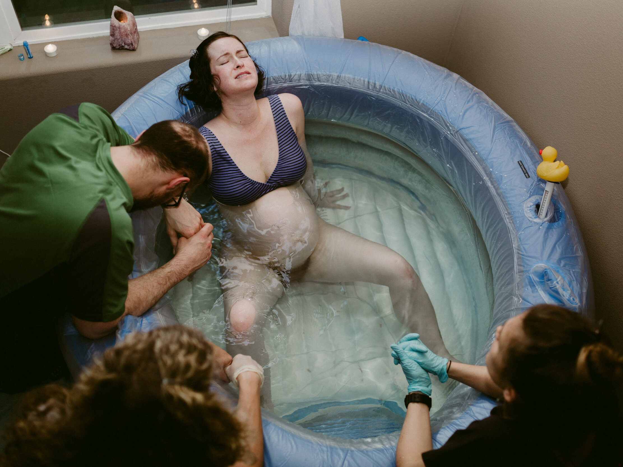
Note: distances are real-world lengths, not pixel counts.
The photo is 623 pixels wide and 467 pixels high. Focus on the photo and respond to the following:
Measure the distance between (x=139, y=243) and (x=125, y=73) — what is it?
3.96 ft

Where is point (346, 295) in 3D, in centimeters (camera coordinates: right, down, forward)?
(16, 28, 203)

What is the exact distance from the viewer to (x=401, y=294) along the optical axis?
1.89 meters

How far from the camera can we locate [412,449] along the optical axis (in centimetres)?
125

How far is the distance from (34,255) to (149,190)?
14.2 inches

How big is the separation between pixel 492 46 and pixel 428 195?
2.86 feet

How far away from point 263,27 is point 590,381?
8.32 ft

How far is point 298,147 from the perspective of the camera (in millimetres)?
2086

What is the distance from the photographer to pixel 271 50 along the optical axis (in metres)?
2.16

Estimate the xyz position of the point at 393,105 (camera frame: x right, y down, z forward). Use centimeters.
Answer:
(39, -61, 213)

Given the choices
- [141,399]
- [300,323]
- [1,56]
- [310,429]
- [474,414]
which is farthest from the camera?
[1,56]

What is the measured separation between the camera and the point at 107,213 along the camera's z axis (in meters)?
1.22

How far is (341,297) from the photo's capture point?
2.02 metres

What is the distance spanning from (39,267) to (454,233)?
1730mm

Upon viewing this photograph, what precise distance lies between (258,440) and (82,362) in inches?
25.2

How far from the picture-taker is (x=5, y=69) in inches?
91.1

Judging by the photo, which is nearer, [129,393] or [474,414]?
[129,393]

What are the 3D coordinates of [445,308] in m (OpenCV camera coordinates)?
(0.61, 0.34, 2.02)

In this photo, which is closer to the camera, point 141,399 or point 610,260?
point 141,399

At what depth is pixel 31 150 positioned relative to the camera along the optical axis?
1.29 m

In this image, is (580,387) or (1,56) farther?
(1,56)

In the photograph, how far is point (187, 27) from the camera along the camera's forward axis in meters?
2.64

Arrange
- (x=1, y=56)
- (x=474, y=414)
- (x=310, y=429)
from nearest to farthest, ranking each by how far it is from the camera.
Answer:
(x=474, y=414) < (x=310, y=429) < (x=1, y=56)
